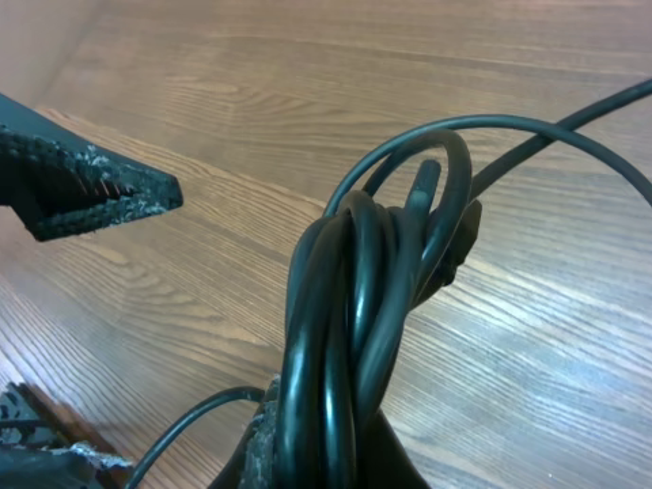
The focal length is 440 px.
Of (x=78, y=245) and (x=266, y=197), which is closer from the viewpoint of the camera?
(x=266, y=197)

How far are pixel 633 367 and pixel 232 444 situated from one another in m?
0.357

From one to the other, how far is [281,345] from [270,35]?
45.1cm

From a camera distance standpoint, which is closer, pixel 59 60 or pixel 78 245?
pixel 78 245

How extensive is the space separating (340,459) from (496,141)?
0.432 metres

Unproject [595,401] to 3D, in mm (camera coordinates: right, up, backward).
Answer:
(204, -119, -327)

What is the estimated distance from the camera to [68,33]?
34.08 inches

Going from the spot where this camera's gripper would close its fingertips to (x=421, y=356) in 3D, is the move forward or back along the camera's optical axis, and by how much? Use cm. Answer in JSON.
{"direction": "forward", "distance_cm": 29.7}

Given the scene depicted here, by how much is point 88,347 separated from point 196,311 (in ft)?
0.550

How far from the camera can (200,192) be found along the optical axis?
0.582m

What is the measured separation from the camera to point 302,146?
0.539 meters

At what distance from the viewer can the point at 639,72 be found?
403mm

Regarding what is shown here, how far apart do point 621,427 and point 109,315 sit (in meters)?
0.557

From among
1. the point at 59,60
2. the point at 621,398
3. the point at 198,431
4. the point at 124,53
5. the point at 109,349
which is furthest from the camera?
the point at 59,60

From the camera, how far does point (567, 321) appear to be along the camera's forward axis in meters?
0.355

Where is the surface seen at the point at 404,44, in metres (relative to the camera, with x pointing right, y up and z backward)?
(0.096, 0.245, -0.532)

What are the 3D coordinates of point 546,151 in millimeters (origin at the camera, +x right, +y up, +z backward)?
(210, 89, -412)

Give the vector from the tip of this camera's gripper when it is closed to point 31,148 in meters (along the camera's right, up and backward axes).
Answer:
(-0.107, 0.069, -0.064)

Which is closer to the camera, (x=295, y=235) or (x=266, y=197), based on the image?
(x=295, y=235)

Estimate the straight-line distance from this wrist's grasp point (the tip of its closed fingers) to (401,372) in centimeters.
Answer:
31.7

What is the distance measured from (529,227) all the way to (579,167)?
72 mm

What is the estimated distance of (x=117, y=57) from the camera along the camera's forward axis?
0.794m

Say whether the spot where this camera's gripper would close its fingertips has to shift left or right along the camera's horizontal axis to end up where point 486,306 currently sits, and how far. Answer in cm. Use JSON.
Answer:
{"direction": "right", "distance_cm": 14.0}

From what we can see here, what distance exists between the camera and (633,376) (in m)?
0.323

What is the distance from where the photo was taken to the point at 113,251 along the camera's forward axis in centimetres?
60.9

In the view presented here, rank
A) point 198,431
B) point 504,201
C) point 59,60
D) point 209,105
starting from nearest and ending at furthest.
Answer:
point 504,201 → point 198,431 → point 209,105 → point 59,60

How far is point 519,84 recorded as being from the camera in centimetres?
44.9
